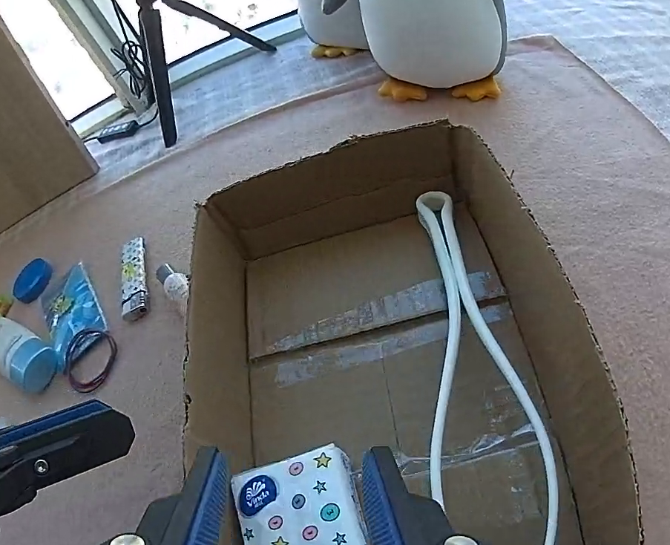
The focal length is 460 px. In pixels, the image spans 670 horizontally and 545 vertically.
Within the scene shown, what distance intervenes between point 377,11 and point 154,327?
12.10 inches

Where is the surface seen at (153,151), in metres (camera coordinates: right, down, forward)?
(-0.200, -0.143, 0.479)

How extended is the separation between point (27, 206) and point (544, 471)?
62.5cm

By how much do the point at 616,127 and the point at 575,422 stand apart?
0.26 m

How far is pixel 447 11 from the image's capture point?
0.31 m

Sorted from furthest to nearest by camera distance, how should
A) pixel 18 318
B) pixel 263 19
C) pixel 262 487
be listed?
pixel 263 19, pixel 18 318, pixel 262 487

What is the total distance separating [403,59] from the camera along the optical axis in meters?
0.35

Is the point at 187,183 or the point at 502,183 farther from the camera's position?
the point at 187,183

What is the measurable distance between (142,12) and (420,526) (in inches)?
20.75

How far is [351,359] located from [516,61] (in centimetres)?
34.2

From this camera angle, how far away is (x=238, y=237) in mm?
299

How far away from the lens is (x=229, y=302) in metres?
0.27

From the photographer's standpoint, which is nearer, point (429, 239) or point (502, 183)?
point (502, 183)

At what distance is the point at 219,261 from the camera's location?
0.897ft

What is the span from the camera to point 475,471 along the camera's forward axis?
0.631ft

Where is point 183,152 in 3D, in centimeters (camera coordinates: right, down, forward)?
(-15.4, -12.9, 45.0)

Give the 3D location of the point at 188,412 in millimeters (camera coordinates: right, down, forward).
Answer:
(-65, 61, 189)

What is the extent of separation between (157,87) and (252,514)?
0.44 metres

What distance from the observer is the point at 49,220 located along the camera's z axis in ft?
1.57

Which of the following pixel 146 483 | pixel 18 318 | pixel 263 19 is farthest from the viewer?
pixel 263 19

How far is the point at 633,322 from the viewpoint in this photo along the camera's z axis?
0.716ft

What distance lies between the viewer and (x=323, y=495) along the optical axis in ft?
0.58

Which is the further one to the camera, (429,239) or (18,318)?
(18,318)
